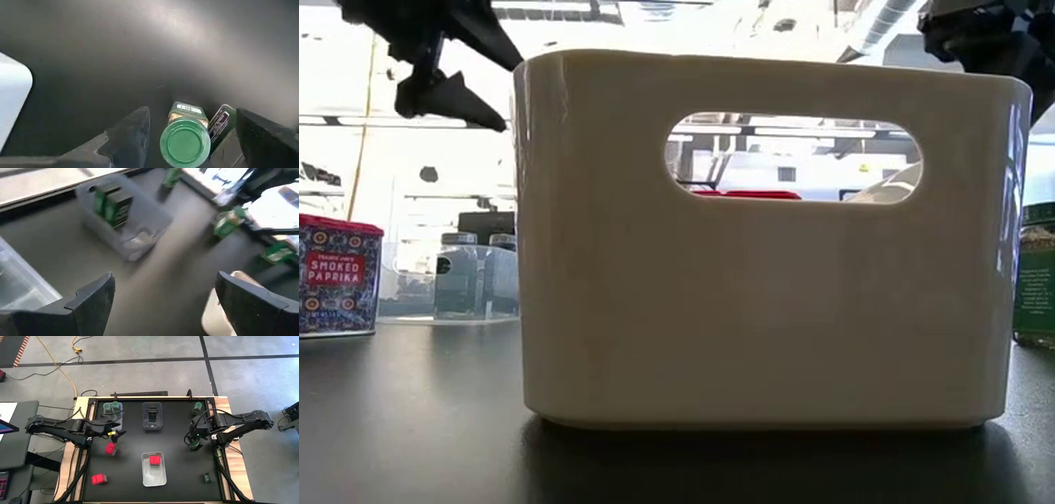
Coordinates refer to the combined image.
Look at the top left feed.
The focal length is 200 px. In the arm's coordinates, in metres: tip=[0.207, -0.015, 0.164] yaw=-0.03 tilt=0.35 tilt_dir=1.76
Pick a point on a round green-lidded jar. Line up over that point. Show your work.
Round green-lidded jar: at (185, 143)
Where the gripper would land: (192, 92)
Gap right in the picture ≈ -0.007 m
Gap up in the picture ≈ -0.035 m
Picture right, in the arm's axes = (cos(yaw), sin(yaw)) = (cos(-0.03), sin(-0.03)) = (1.000, -0.030)
Picture up, in the arm's axes = (-sin(yaw), cos(yaw)) = (0.030, 1.000)
Move = gap right · picture right + gap up · picture up = -0.007 · (1.000, -0.030) + (-0.035) · (0.030, 1.000) = (-0.008, -0.035) m
Goal = tip + move = (0.207, -0.015) + (-0.008, -0.035) = (0.199, -0.050) m
Length of the move = √((-0.008)² + (-0.035)²) = 0.036 m
Lined up to begin with (within 0.02 m)? 0.036 ≥ 0.02, so no
